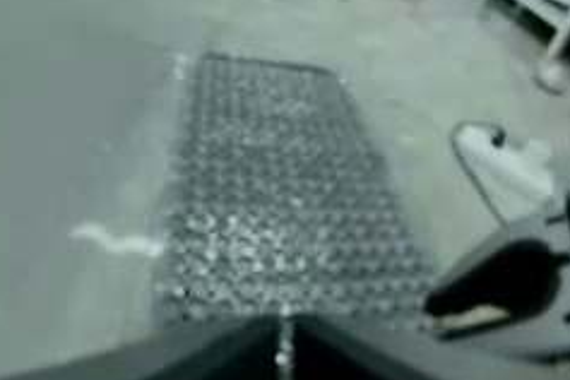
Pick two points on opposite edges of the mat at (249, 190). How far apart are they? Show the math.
Actual size: about 34.2 cm
Opposite edges: (170, 191), (392, 189)
Apparent size = sqrt((392 - 170)^2 + (191 - 189)^2) = 222 px
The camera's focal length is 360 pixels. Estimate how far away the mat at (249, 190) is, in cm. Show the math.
Depth = focal length * actual size / apparent size = 360 * 34.2 / 222 = 55.5 cm
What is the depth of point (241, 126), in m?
0.621
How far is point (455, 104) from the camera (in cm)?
92.1
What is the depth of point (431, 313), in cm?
23.9
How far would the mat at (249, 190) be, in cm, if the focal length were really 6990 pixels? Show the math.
Depth = focal length * actual size / apparent size = 6990 * 34.2 / 222 = 1076.8 cm
